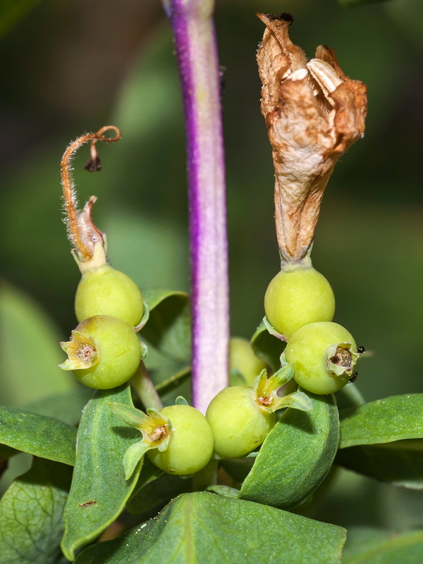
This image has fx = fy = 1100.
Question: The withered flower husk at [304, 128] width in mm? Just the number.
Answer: 9

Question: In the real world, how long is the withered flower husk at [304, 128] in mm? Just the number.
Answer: 23

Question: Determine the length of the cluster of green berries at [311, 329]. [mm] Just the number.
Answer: 12

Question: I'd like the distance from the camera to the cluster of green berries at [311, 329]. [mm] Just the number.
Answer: 99

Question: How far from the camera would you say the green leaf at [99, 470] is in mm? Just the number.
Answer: 99

